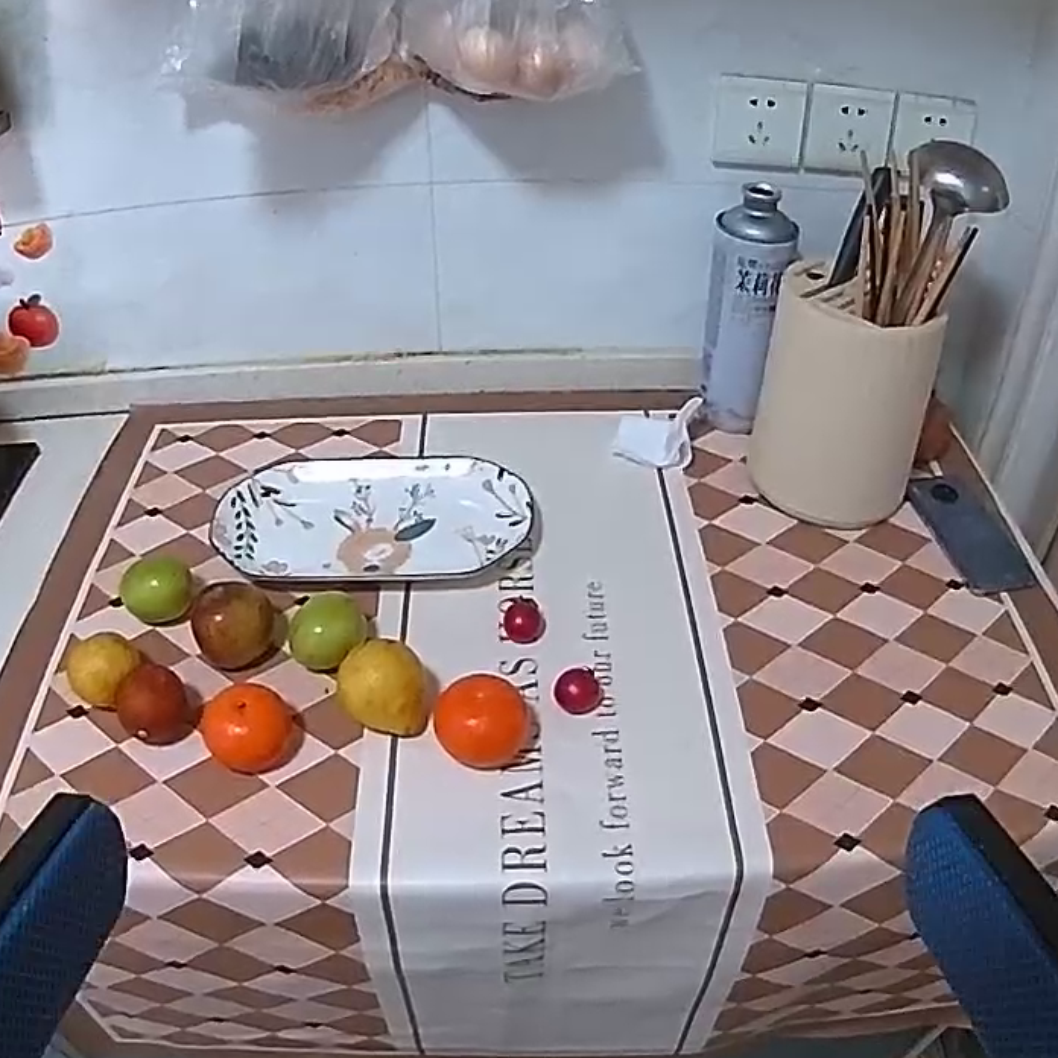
<question>For the longest reach from an image edge to the cream holder at (845, 414), should the arm enter from the left or right edge?</question>
<answer>left</answer>
<question>To back away from the checked cloth at (842, 687), should the gripper move toward the right or left side of the image?</question>
<answer>left</answer>
<question>To put the checked cloth at (842, 687) dead centre, is aiming the camera a bit more to the left the correct fix?</question>
<answer>no</answer>
